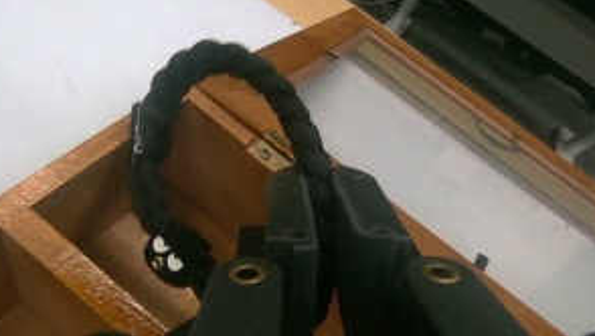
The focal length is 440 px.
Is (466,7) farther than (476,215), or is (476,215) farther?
(466,7)

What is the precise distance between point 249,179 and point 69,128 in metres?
0.08

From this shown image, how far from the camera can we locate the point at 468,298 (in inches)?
2.46

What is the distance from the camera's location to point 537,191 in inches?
10.37

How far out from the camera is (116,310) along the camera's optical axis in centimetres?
9.2

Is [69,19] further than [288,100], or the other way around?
[69,19]

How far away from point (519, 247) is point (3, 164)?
0.23 metres

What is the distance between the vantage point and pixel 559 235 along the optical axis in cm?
24.7

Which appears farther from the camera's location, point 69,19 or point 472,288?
point 69,19

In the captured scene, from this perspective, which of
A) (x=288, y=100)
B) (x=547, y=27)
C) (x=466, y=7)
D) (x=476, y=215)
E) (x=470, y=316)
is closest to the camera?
(x=470, y=316)

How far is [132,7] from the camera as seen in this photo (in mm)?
226

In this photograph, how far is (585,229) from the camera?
0.26 meters

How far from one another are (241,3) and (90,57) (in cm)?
10.4

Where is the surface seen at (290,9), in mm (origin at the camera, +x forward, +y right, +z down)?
(307, -5, -110)

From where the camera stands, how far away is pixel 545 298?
0.21 m

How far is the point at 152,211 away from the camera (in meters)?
0.10

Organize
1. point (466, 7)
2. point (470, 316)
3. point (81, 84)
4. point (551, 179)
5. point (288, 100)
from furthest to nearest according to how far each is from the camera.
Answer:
point (466, 7), point (551, 179), point (81, 84), point (288, 100), point (470, 316)

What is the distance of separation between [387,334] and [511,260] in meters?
0.17

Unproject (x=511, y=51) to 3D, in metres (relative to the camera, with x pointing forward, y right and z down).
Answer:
(1.891, 0.884, -0.484)

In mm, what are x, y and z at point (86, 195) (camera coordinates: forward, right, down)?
(119, -59, 8)

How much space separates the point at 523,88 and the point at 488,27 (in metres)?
0.30

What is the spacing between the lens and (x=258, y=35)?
0.825 ft

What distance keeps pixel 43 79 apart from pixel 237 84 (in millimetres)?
89
